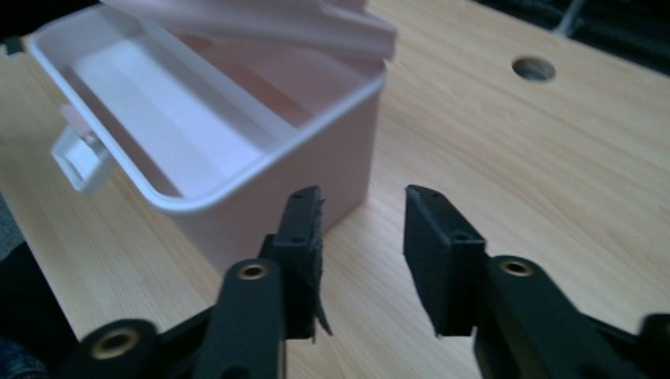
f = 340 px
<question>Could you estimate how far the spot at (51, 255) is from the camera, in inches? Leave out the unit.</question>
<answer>11.4</answer>
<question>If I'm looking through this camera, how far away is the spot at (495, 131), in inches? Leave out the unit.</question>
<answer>13.9</answer>
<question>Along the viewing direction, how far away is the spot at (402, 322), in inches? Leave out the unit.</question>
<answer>9.8</answer>
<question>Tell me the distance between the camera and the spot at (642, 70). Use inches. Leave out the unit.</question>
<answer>15.7</answer>
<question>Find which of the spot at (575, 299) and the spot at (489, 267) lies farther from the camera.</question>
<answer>spot at (575, 299)</answer>
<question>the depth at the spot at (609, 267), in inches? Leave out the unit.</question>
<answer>10.5</answer>
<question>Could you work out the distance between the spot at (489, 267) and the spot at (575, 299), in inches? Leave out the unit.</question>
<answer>9.8</answer>
